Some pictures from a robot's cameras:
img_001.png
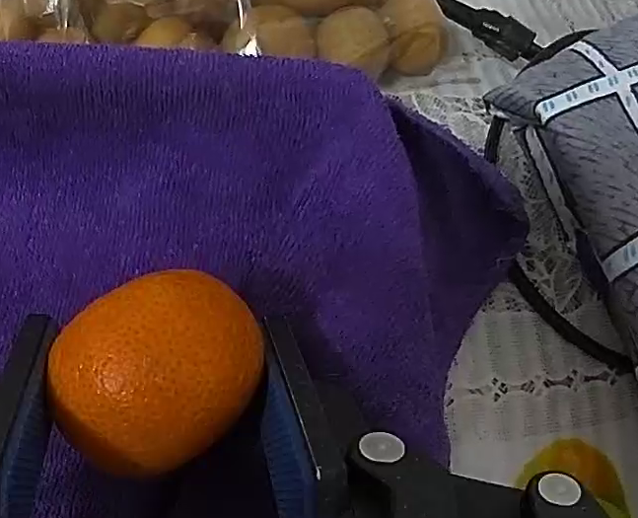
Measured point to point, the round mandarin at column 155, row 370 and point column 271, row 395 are 2.0 centimeters apart.
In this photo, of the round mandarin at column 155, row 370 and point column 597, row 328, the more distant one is point column 597, row 328.
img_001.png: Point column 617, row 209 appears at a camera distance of 13.9 centimeters.
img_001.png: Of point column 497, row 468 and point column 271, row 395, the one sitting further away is point column 497, row 468.
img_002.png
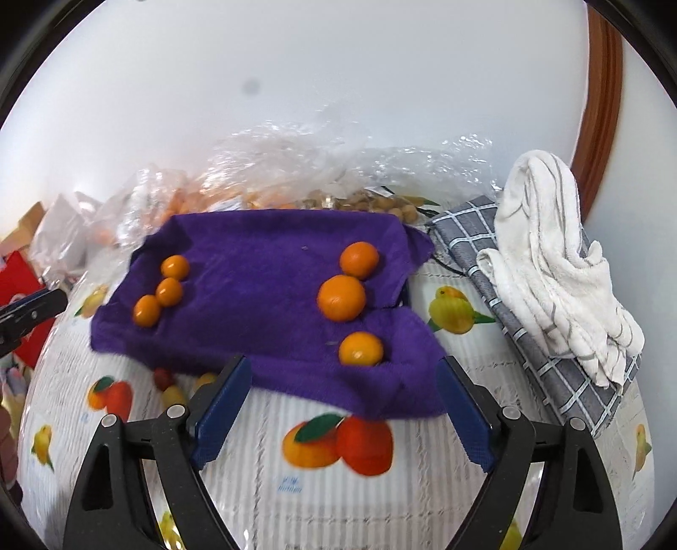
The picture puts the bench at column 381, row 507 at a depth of 13.5 centimeters.
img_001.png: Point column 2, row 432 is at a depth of 7.6 centimeters.
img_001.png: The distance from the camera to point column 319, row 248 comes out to 13.1 centimeters.
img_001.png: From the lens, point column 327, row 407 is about 9.6 centimeters away.
